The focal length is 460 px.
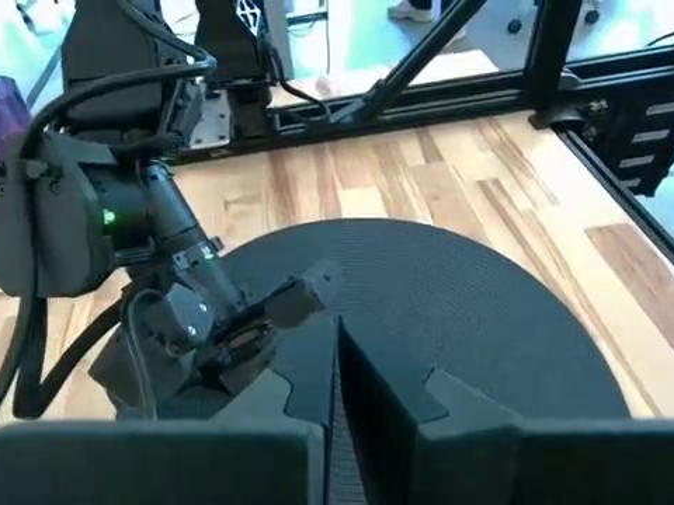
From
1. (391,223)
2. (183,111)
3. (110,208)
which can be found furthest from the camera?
(391,223)

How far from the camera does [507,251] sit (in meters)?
0.444

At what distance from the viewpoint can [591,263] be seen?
428 millimetres

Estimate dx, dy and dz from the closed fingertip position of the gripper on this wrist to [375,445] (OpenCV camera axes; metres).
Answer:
(0.005, 0.012, -0.034)

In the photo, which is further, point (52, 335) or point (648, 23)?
point (648, 23)

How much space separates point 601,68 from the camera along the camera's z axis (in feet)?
2.092

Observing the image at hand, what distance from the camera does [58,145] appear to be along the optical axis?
0.648ft

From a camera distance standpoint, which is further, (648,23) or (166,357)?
(648,23)

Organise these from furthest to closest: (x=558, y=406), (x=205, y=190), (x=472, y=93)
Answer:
(x=472, y=93) > (x=205, y=190) > (x=558, y=406)

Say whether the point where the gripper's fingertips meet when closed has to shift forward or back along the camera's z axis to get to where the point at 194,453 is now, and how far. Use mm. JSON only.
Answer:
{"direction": "back", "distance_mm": 77}

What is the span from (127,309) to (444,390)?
213mm

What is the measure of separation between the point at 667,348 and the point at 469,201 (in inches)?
8.46

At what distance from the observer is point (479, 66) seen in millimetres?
718

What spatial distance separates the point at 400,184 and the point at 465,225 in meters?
0.093

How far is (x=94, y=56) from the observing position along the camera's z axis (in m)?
0.255

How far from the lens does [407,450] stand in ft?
0.201

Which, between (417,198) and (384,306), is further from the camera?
(417,198)

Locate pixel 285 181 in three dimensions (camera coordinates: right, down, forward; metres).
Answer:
(-0.062, -0.085, 0.545)

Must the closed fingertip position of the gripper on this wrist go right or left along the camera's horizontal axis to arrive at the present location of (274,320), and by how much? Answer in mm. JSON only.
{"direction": "left", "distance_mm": 38}

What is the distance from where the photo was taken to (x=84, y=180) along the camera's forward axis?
199 mm

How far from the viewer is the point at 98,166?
8.73 inches

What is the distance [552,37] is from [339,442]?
19.60 inches

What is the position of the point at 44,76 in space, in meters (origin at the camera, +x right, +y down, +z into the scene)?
(-2.113, -1.275, 3.108)

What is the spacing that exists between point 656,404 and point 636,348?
46 millimetres

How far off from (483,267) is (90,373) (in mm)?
336

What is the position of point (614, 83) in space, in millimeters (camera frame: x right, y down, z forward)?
(347, -213, 599)

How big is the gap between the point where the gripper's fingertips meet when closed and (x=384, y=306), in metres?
0.301
